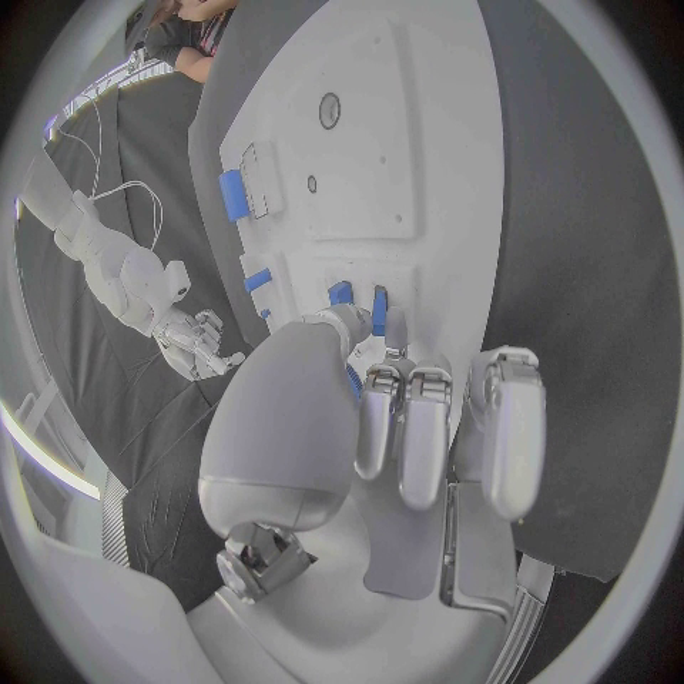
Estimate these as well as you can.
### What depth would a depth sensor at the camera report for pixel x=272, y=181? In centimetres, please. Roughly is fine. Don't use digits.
eighteen centimetres

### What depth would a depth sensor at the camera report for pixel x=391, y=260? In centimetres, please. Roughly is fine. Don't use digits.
fourteen centimetres

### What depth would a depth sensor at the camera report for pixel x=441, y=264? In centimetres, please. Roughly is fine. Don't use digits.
eleven centimetres

